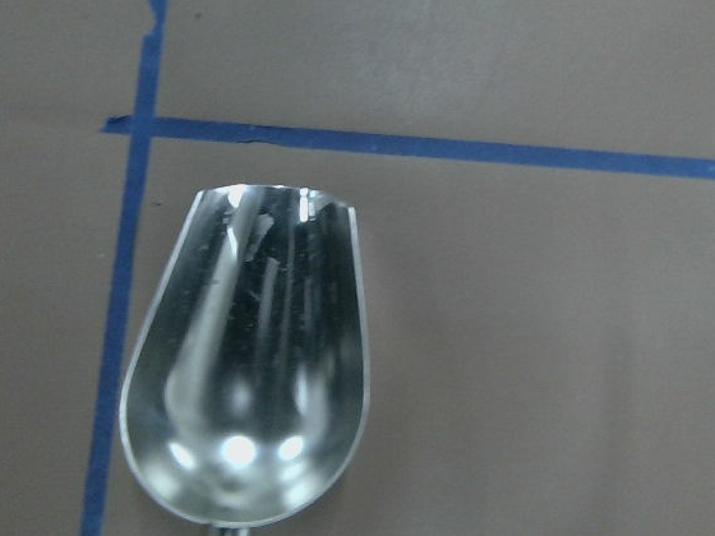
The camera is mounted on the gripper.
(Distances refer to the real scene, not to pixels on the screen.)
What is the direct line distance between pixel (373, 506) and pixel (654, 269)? Around 18.0 centimeters.
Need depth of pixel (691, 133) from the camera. It's 29.6 centimeters away.
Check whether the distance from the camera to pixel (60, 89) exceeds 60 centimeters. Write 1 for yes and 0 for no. 0
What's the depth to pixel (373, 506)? Roughly 27.8 centimeters.
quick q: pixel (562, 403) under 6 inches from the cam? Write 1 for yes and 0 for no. 0
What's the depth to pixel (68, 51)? Estimated at 29.5 centimeters.
